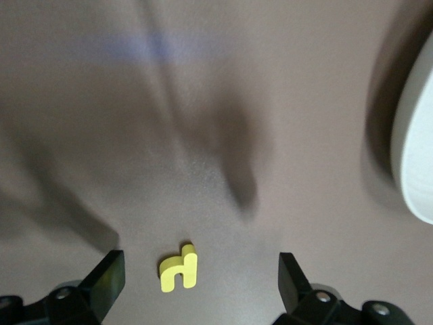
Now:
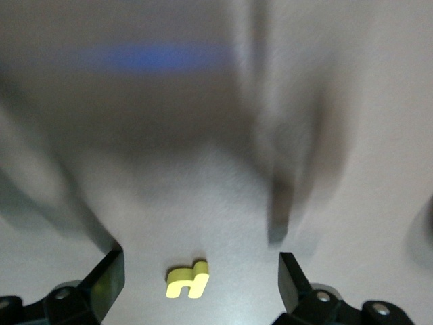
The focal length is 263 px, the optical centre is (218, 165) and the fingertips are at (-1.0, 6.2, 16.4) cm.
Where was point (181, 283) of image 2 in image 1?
[173, 270]
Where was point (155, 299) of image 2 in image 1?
[151, 295]
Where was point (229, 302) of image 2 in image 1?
[227, 291]
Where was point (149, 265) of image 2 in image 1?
[138, 258]
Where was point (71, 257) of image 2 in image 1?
[68, 255]
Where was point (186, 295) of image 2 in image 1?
[181, 285]
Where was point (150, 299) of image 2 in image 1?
[146, 295]
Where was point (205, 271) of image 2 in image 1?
[192, 252]
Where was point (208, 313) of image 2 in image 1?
[209, 308]
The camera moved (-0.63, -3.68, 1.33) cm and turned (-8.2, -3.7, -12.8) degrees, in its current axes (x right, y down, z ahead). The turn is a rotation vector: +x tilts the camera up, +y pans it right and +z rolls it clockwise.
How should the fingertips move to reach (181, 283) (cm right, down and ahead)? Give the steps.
Same point in image 1: (173, 270)
Lens distortion: small
With the camera's turn undone = (173, 270) rotated by (8.2, 3.7, 12.8) degrees = (175, 218)
Shift in y = 218 - 283 = -65 px
Pixels from centre = 218 - 165 = 53 px
Depth = (focal length * move down - pixels from centre * move ahead) / shift = (263 * (-3.68) - 53 * 1.33) / (-65) = (-967.84 - 70.49) / (-65) = -1038.33 / (-65) = 16.0 cm
Right of the camera = (x - centre x) * depth / focal length = (181 - 218) * 16.0 / 263 = -2.3 cm
Down from the camera = (y - centre y) * depth / focal length = (283 - 165) * 16.0 / 263 = 7.2 cm
Offset = (right, down, depth) - fingertips = (-2.3, 7.2, 16.0) - (-1.0, 6.2, 16.4) = (-1.3, 1.0, -0.4) cm
Would the fingertips close on that exact spot? yes
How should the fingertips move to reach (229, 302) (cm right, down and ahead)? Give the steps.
Same point in image 1: (227, 291)
Lens distortion: small
With the camera's turn undone = (227, 291) rotated by (8.2, 3.7, 12.8) degrees = (220, 249)
Shift in y = 249 - 302 = -53 px
Pixels from centre = 249 - 165 = 84 px
Depth = (focal length * move down - pixels from centre * move ahead) / shift = (263 * (-3.68) - 84 * 1.33) / (-53) = (-967.84 - 111.72) / (-53) = -1079.56 / (-53) = 20.4 cm
Right of the camera = (x - centre x) * depth / focal length = (229 - 218) * 20.4 / 263 = 0.9 cm
Down from the camera = (y - centre y) * depth / focal length = (302 - 165) * 20.4 / 263 = 10.6 cm
Offset = (right, down, depth) - fingertips = (0.9, 10.6, 20.4) - (-1.0, 6.2, 16.4) = (1.9, 4.4, 4.0) cm
Would the fingertips close on that exact spot? no
